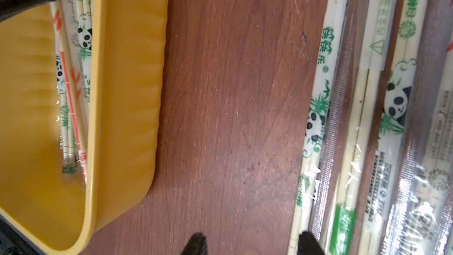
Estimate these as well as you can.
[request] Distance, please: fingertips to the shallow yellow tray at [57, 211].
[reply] 0.204 m
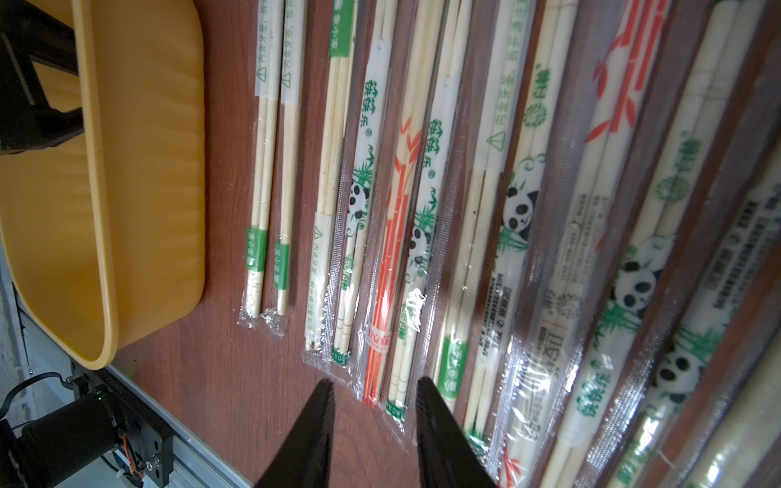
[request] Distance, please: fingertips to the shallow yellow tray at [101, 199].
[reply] 0.152 m
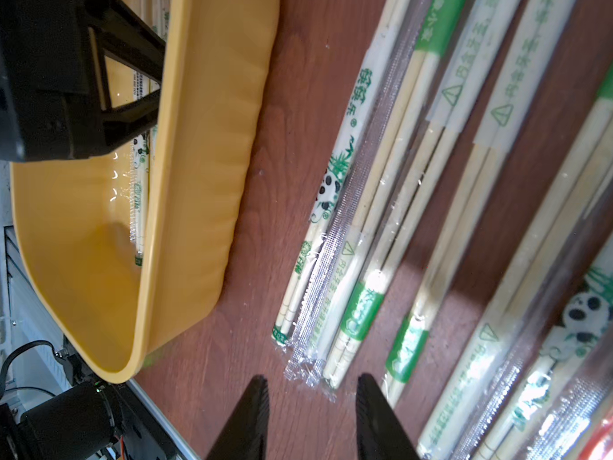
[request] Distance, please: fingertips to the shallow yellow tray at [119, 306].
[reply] 0.188 m
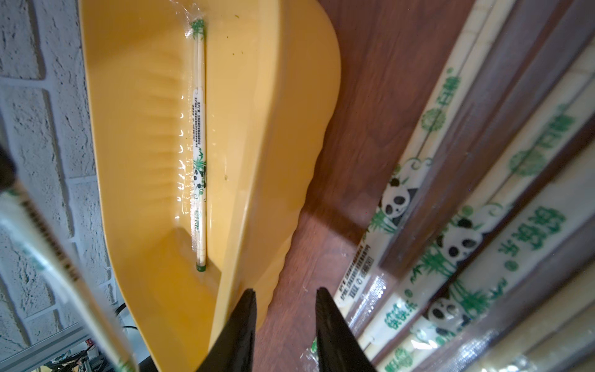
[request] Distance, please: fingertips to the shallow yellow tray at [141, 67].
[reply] 0.189 m
